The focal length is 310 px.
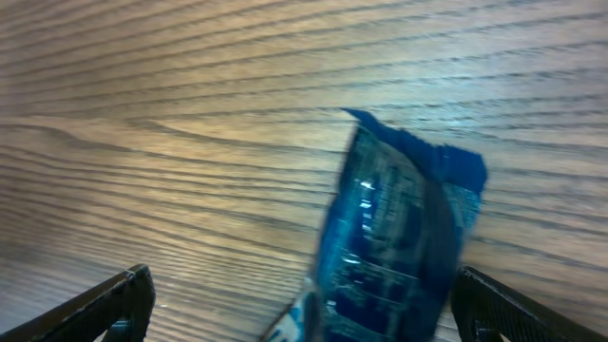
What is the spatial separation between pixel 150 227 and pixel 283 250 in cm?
6.8

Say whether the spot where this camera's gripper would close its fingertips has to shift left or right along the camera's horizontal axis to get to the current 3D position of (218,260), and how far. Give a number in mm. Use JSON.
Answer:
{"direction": "left", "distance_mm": 36}

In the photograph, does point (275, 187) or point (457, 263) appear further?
point (275, 187)

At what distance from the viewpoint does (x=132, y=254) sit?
15.0cm

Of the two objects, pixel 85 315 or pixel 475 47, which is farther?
pixel 475 47

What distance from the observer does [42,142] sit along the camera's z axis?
169mm

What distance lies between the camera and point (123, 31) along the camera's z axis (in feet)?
0.504

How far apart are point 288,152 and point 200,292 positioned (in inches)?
2.94

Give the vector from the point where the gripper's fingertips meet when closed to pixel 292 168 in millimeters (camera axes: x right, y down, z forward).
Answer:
(-4, -35, 31)

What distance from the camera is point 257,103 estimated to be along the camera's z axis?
0.131 m

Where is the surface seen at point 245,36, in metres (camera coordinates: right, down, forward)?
(-0.024, -0.058, 0.133)

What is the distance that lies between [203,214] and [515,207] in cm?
12.1

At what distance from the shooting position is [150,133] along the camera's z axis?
147 millimetres

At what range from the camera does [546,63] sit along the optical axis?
0.330 feet

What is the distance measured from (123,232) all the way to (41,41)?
0.391ft

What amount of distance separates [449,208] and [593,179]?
0.145 ft

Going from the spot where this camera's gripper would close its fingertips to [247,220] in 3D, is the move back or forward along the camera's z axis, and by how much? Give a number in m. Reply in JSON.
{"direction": "forward", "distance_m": 0.037}

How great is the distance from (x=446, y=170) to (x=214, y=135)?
96 mm

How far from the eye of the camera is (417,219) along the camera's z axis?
9.0 cm

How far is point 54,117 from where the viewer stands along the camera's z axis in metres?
0.167

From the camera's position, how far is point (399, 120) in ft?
0.374

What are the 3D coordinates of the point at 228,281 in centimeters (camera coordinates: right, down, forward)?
(-3.2, 4.9, 13.4)

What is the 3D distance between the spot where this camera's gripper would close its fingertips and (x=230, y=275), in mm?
51

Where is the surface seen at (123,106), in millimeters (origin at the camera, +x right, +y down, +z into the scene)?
(-89, -31, 153)

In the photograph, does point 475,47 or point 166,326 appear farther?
point 166,326

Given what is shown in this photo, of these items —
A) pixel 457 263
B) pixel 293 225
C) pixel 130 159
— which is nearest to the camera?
pixel 457 263

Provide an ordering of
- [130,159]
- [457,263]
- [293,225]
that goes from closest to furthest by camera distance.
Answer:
[457,263], [293,225], [130,159]
